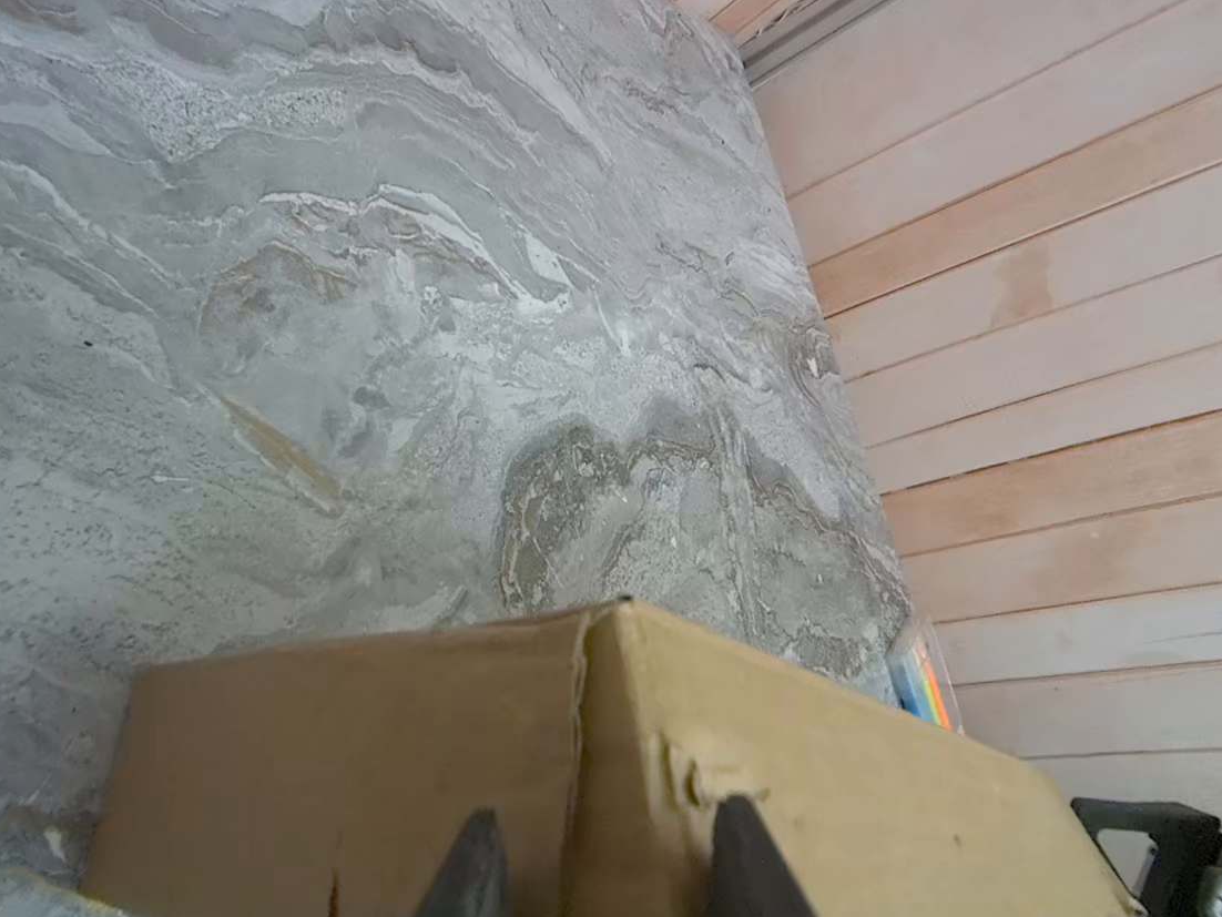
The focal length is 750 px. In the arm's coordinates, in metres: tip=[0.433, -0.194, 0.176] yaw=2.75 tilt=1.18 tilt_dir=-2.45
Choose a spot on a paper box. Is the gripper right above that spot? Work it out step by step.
Paper box: at (832, 792)
Going straight down, the gripper lands at: (600, 850)
Offset right in the picture ≈ 0.049 m
Offset up in the picture ≈ 0.007 m
Picture right, in the arm's axes = (cos(yaw), sin(yaw)) = (cos(2.75), sin(2.75)) = (-0.924, 0.382)
Picture up, in the arm's axes = (-sin(yaw), cos(yaw)) = (-0.382, -0.924)
Move = offset right · picture right + offset up · picture up = 0.049 · (-0.924, 0.382) + 0.007 · (-0.382, -0.924) = (-0.048, 0.012) m
Goal = tip + move = (0.433, -0.194) + (-0.048, 0.012) = (0.385, -0.182) m
Length of the move = √((-0.048)² + 0.012²) = 0.049 m
Lined up (within 0.02 m)? 0.049 ≥ 0.02, so no
